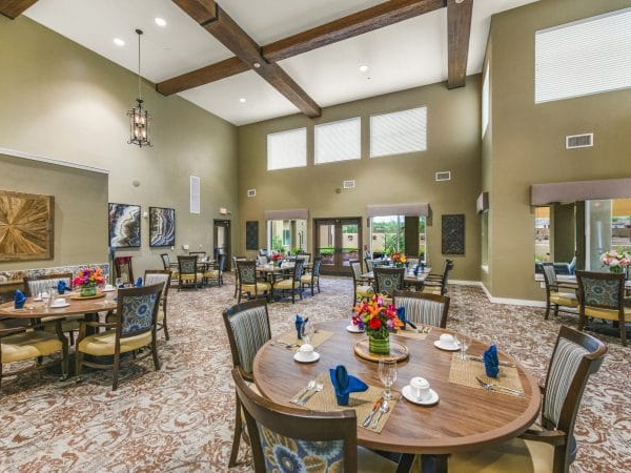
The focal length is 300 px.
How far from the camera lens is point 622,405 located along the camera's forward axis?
2737 millimetres

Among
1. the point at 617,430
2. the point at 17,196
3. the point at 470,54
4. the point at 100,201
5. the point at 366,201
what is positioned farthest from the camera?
the point at 366,201

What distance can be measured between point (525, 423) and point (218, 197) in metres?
11.5

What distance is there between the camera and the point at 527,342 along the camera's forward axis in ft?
13.9

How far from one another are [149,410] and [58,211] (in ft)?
16.9

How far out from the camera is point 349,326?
2.32 m

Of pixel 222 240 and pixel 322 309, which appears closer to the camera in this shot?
pixel 322 309

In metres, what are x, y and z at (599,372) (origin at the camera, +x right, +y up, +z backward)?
(3.09, -1.48, -3.38)

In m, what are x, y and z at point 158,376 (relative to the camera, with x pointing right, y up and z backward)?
(-1.69, -1.51, -3.20)

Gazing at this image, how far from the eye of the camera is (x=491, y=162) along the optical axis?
667 centimetres

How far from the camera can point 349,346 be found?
1975 mm

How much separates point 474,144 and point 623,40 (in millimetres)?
3555

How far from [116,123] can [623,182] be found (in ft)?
36.5

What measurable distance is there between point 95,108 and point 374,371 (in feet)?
29.5

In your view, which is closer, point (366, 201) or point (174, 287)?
point (174, 287)

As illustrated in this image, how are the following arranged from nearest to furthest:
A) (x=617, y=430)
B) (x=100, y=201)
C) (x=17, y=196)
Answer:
(x=617, y=430)
(x=17, y=196)
(x=100, y=201)

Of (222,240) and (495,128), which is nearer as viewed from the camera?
(495,128)

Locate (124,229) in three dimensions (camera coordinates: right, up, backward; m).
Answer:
(-5.18, 0.18, -8.06)

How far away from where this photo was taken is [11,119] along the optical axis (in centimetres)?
577

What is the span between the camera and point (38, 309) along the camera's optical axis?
298 centimetres

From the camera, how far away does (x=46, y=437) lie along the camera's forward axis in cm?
223

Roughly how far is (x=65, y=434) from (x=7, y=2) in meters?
7.49

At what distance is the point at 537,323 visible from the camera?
5.13 m
